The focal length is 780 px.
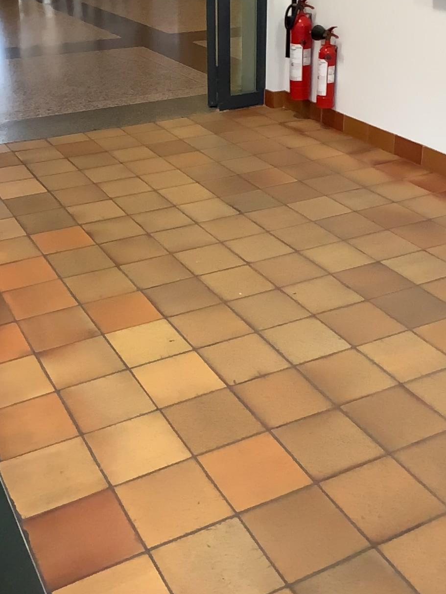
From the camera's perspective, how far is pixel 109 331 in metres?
2.87

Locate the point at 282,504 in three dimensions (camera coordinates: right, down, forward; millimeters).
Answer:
(154, 540, 2113)

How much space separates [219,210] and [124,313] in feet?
3.52

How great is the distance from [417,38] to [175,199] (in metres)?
1.63

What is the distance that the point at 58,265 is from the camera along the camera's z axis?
3.31 metres

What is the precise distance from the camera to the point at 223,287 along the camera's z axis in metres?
3.16

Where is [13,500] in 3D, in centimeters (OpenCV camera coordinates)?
(-55, 53, 212)

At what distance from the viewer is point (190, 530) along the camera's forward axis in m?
2.03

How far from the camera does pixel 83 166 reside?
4388 millimetres

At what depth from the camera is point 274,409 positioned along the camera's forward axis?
2.48m

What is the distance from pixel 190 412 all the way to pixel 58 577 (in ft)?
2.27

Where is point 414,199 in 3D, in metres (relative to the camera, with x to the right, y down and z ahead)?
(0.98, -0.50, 3.98)

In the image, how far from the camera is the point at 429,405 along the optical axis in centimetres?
249

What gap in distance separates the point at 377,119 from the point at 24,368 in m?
2.93

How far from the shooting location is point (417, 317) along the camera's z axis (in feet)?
9.74

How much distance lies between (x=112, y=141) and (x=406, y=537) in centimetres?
337

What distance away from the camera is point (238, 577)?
1901mm
